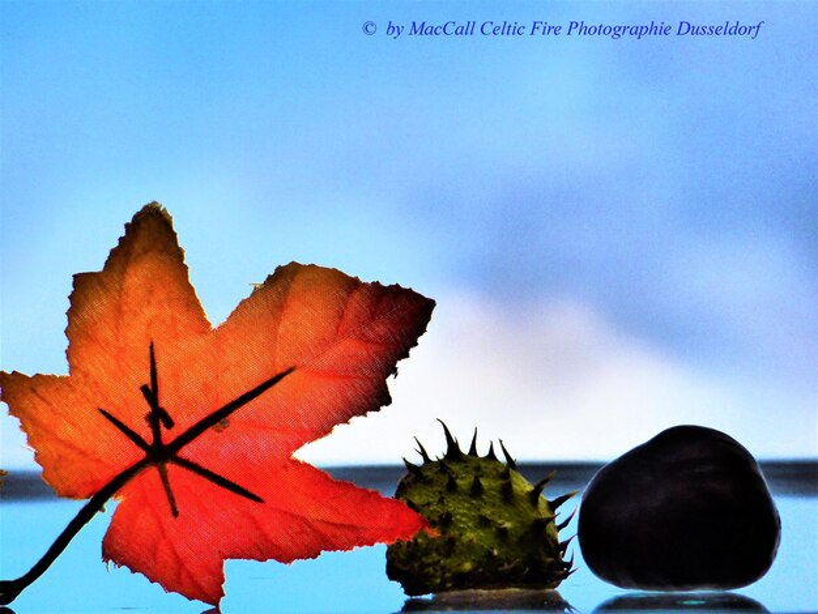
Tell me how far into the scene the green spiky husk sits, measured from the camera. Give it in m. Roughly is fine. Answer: 0.28 m
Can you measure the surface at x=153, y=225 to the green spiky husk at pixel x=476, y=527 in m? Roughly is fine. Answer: 0.08 m
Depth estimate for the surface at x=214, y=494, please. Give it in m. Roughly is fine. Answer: 0.25 m
